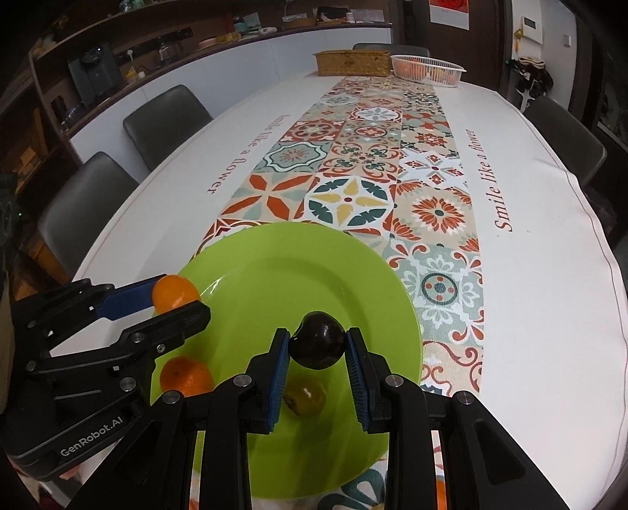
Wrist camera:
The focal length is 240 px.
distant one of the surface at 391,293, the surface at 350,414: The surface at 391,293.
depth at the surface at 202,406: 6.7cm.
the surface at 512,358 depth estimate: 13.7cm.
